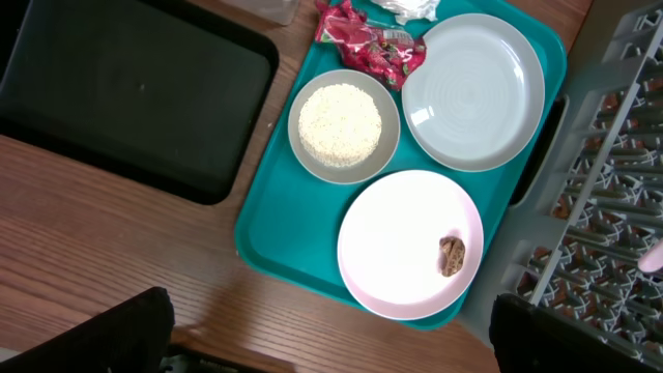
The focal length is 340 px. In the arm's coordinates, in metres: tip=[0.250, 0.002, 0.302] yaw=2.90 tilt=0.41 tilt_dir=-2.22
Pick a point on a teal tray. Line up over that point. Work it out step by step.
Teal tray: at (295, 205)
Where the gripper would land: (287, 194)
Error right in the image ≈ 0.011 m
Error up in the image ≈ -0.014 m
Image right, in the arm's axes = (cos(yaw), sin(yaw)) = (cos(2.90), sin(2.90)) = (-0.971, 0.239)
Image up, in the arm's axes = (-sin(yaw), cos(yaw)) = (-0.239, -0.971)
Move = error right × image right + error up × image up = 0.011 × (-0.971, 0.239) + (-0.014) × (-0.239, -0.971) = (-0.007, 0.016) m
New position = tip + move = (0.250, 0.002) + (-0.007, 0.016) = (0.243, 0.018) m
Length of the move = √((-0.007)² + 0.016²) = 0.017 m
Already lined up (within 0.02 m)? 0.017 < 0.02, so yes
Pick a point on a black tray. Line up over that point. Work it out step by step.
Black tray: at (137, 77)
Where the gripper would land: (287, 194)
Error right in the image ≈ -0.163 m
Error up in the image ≈ 0.129 m
Image right, in the arm's axes = (cos(yaw), sin(yaw)) = (cos(2.90), sin(2.90)) = (-0.971, 0.239)
Image up, in the arm's axes = (-sin(yaw), cos(yaw)) = (-0.239, -0.971)
Move = error right × image right + error up × image up = -0.163 × (-0.971, 0.239) + 0.129 × (-0.239, -0.971) = (0.127, -0.164) m
New position = tip + move = (0.250, 0.002) + (0.127, -0.164) = (0.377, -0.162) m
Length of the move = √(0.127² + (-0.164)²) = 0.207 m
Already lined up (within 0.02 m)? 0.207 ≥ 0.02, so no
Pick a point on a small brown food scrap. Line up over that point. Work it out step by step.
Small brown food scrap: at (452, 247)
Where the gripper would land: (287, 194)
Error right in the image ≈ 0.206 m
Error up in the image ≈ -0.067 m
Image right, in the arm's axes = (cos(yaw), sin(yaw)) = (cos(2.90), sin(2.90)) = (-0.971, 0.239)
Image up, in the arm's axes = (-sin(yaw), cos(yaw)) = (-0.239, -0.971)
Move = error right × image right + error up × image up = 0.206 × (-0.971, 0.239) + (-0.067) × (-0.239, -0.971) = (-0.184, 0.114) m
New position = tip + move = (0.250, 0.002) + (-0.184, 0.114) = (0.066, 0.116) m
Length of the move = √((-0.184)² + 0.114²) = 0.216 m
Already lined up (within 0.02 m)? 0.216 ≥ 0.02, so no
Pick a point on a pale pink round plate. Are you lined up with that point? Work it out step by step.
Pale pink round plate: at (415, 207)
Where the gripper would land: (287, 194)
Error right in the image ≈ 0.159 m
Error up in the image ≈ -0.017 m
Image right, in the arm's axes = (cos(yaw), sin(yaw)) = (cos(2.90), sin(2.90)) = (-0.971, 0.239)
Image up, in the arm's axes = (-sin(yaw), cos(yaw)) = (-0.239, -0.971)
Move = error right × image right + error up × image up = 0.159 × (-0.971, 0.239) + (-0.017) × (-0.239, -0.971) = (-0.150, 0.055) m
New position = tip + move = (0.250, 0.002) + (-0.150, 0.055) = (0.100, 0.057) m
Length of the move = √((-0.150)² + 0.055²) = 0.160 m
Lined up (within 0.02 m)? 0.160 ≥ 0.02, so no
